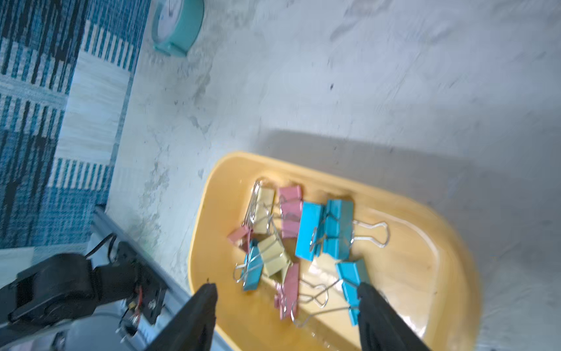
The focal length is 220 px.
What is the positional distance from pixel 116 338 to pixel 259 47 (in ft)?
1.96

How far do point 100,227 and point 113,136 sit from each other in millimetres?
235

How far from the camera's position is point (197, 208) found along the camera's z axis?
370 mm

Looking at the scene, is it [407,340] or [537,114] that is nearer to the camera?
[407,340]

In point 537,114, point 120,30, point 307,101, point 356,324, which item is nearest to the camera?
point 537,114

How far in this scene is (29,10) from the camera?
1.588 feet

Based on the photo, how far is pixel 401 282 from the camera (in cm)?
18.7

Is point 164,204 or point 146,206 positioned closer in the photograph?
point 164,204

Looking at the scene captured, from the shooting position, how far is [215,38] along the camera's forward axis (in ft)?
1.29

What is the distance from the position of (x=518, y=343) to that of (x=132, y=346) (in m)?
0.55

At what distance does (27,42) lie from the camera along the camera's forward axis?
49.2 centimetres

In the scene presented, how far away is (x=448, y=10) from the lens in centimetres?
18.9

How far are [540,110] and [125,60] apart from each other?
818 millimetres

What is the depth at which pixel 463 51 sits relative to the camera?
0.590 ft

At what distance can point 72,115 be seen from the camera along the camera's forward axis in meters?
0.57

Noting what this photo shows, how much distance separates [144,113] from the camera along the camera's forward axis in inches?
20.91

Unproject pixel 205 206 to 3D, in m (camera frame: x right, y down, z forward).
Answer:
(-0.086, 0.033, 0.260)

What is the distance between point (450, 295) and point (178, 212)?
1.278ft

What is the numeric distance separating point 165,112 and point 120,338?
0.44m

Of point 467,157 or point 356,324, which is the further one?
point 356,324

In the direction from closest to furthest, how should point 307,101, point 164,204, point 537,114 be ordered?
point 537,114, point 307,101, point 164,204

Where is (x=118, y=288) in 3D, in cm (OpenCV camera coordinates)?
(-28.5, 18.5, 40.0)

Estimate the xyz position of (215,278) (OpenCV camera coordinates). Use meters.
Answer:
(-0.076, 0.114, 0.266)
